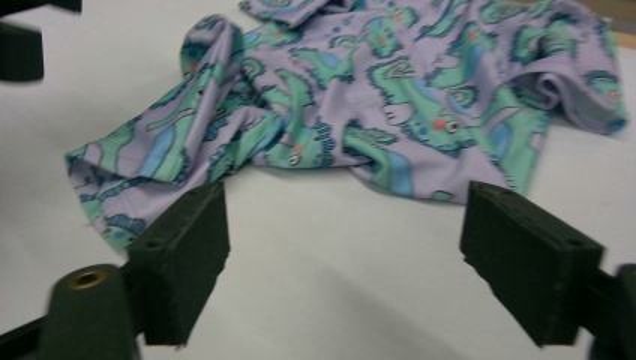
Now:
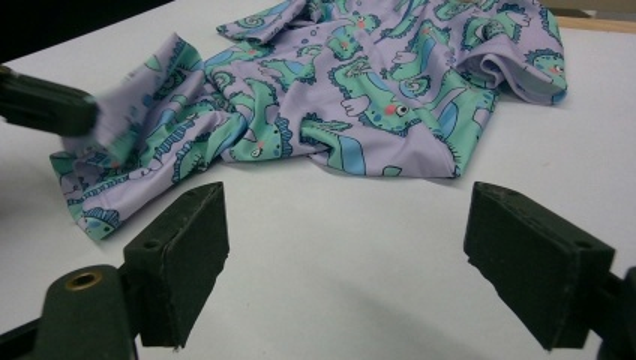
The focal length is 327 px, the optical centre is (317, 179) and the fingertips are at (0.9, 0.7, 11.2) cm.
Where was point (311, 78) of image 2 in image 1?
[349, 76]
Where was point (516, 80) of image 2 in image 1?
[573, 104]
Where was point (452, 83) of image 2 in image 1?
[504, 100]
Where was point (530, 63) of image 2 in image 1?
[588, 86]
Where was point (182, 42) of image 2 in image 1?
[220, 20]
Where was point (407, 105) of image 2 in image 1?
[459, 122]
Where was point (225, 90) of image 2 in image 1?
[255, 82]
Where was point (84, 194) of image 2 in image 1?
[102, 192]
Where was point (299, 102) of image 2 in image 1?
[338, 105]
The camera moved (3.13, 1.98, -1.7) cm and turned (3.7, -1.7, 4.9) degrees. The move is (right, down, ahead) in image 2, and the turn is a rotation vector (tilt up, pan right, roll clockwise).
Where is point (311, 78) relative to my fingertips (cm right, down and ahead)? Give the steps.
Same point in image 1: (349, 76)
Lens distortion: small
Without the rotation = (349, 76) rotated by (-3.7, 1.7, -4.9) degrees = (350, 96)
Parallax in x = 350 - 311 = 39 px
Pixels from centre = 350 - 317 = 33 px
Depth = (focal length * move right - pixels from centre * move ahead) / parallax = (327 * 3.13 - 33 * (-1.7)) / 39 = (1023.51 - (-56.1)) / 39 = 1079.61 / 39 = 27.7 cm
Right of the camera = (x - centre x) * depth / focal length = (311 - 317) * 27.7 / 327 = -0.5 cm
Down from the camera = (y - centre y) * depth / focal length = (78 - 179) * 27.7 / 327 = -8.6 cm
Offset = (right, down, depth) - fingertips = (-0.5, -8.6, 27.7) - (0.9, 0.7, 11.2) = (-1.4, -9.3, 16.5) cm
Between the fingers? no
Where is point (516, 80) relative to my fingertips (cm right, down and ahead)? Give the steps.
Same point in image 1: (573, 104)
Lens distortion: small
Without the rotation = (573, 104) rotated by (-3.7, 1.7, -4.9) degrees = (578, 102)
Parallax in x = 578 - 516 = 62 px
Pixels from centre = 578 - 317 = 261 px
Depth = (focal length * move right - pixels from centre * move ahead) / parallax = (327 * 3.13 - 261 * (-1.7)) / 62 = (1023.51 - (-443.7)) / 62 = 1467.21 / 62 = 23.7 cm
Right of the camera ≈ 14.6 cm
Down from the camera ≈ -7.3 cm
Offset = (right, down, depth) - fingertips = (14.6, -7.3, 23.7) - (0.9, 0.7, 11.2) = (13.7, -8.0, 12.5) cm
Between the fingers? no
